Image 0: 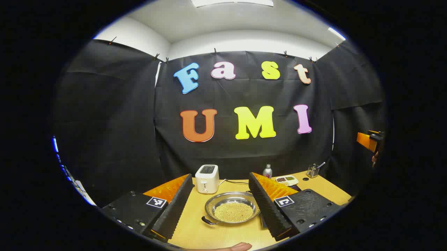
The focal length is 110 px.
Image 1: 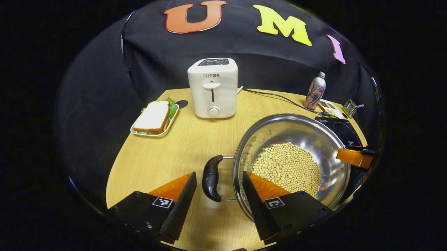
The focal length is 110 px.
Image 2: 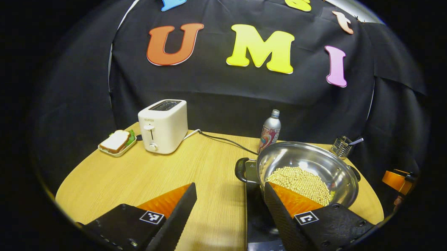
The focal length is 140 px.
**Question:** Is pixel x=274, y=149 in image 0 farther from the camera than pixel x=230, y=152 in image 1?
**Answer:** yes

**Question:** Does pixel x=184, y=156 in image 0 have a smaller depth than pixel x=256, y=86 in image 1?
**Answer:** no

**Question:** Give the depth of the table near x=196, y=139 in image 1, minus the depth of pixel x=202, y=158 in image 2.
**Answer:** -17.4 centimetres

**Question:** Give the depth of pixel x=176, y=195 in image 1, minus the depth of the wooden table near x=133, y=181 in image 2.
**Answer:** -20.1 centimetres

